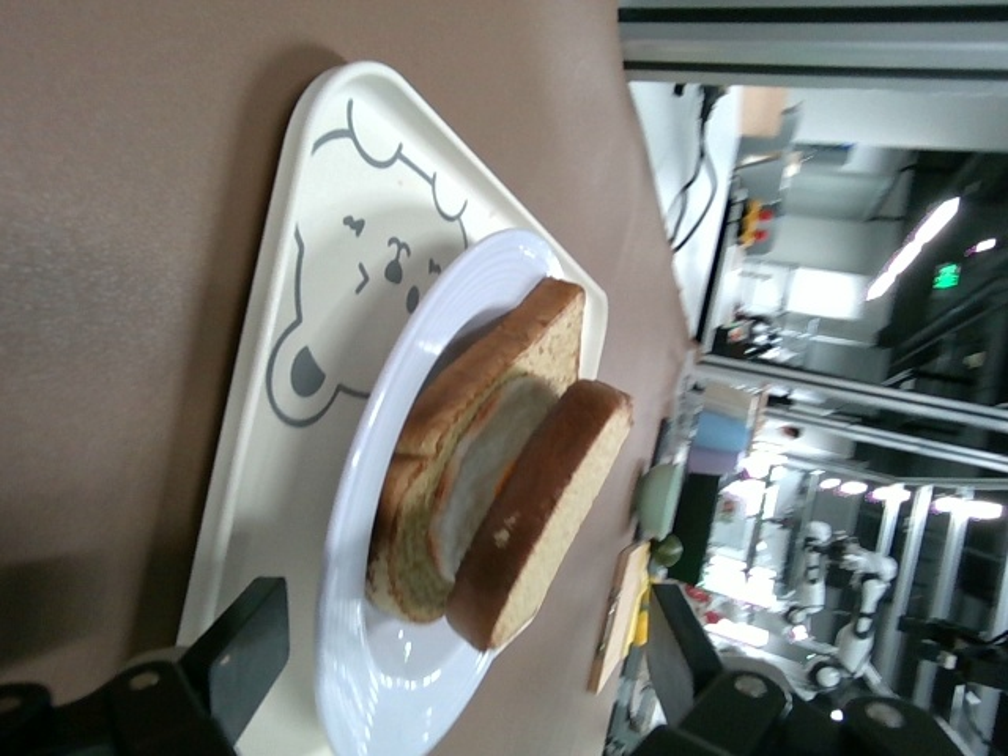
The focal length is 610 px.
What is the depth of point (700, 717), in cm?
9.5
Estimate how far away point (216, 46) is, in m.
0.14
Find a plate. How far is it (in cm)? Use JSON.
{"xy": [394, 684], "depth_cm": 24.8}
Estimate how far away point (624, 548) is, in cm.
104.5
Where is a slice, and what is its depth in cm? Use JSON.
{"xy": [529, 526], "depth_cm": 19.3}
